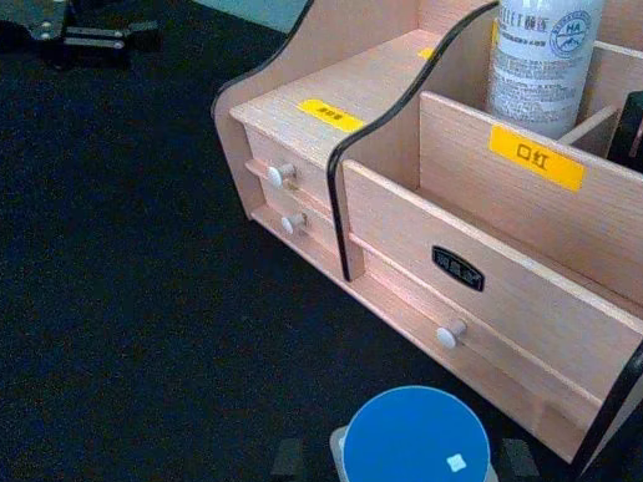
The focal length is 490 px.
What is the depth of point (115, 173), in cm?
42.0
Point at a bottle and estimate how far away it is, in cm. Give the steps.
Position in the image: (547, 36)
Opposite edges: (493, 55), (586, 70)
Span in the image = √((586 − 493)² + (70 − 55)²) = 94 px
Real span ≈ 4.2 cm
Depth = focal length × real span / span in the image = 490 × 4.2 / 94 = 21.9 cm
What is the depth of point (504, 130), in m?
0.23
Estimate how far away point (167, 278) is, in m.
0.33
